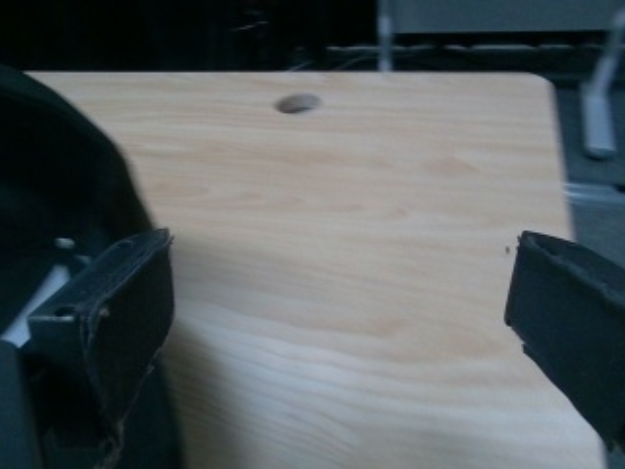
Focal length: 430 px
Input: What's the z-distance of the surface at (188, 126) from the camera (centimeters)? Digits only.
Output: 46
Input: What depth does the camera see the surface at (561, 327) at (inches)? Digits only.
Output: 3
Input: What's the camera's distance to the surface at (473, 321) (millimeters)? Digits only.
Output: 239
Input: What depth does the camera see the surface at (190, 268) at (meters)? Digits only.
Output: 0.30
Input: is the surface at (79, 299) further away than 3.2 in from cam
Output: No.
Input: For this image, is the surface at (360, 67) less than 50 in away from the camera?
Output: No.
